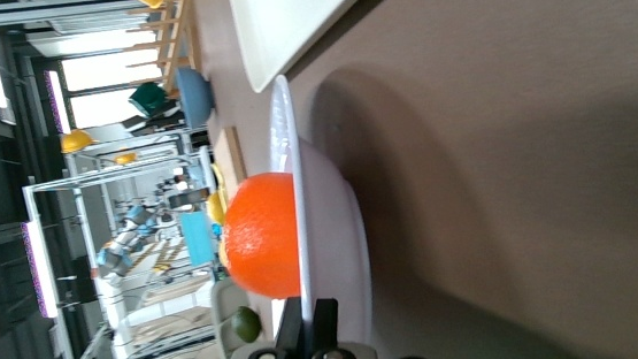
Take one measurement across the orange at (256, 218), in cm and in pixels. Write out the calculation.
True size ≈ 5.7 cm
Edge pixels: (254, 176), (261, 294)
Size in the image = √((261 − 254)² + (294 − 176)²) = 118 px
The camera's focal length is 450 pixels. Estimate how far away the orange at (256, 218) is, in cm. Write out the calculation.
Distance = focal length × true size ÷ size in the image = 450 × 5.7 ÷ 118 = 21.7 cm
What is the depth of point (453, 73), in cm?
14.3
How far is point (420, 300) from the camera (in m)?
0.196
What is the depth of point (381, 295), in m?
0.234
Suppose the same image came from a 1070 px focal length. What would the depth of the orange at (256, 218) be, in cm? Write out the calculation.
Distance = focal length × true size ÷ size in the image = 1070 × 5.7 ÷ 118 = 51.7 cm
